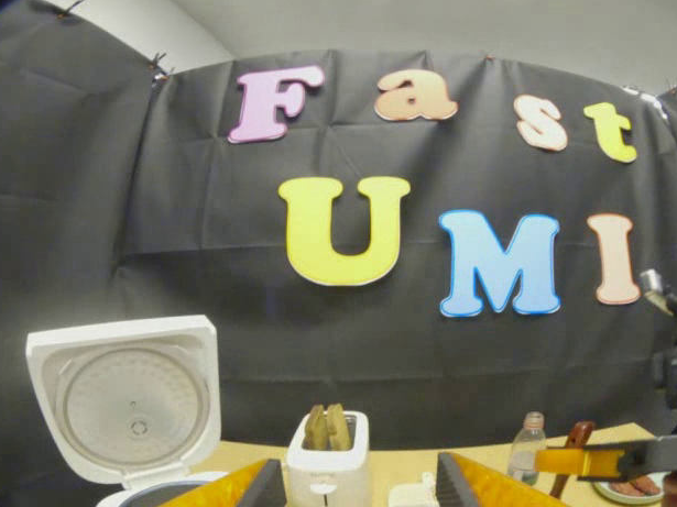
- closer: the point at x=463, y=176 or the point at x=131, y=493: The point at x=131, y=493.
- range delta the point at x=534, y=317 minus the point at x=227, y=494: 0.744 metres.
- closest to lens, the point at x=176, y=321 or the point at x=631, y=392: The point at x=176, y=321.
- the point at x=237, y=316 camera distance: 0.921 metres.
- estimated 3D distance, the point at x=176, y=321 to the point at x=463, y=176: 0.827 metres.
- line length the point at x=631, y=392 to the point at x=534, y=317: 0.540 metres.
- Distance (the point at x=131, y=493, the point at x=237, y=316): 0.629 metres.
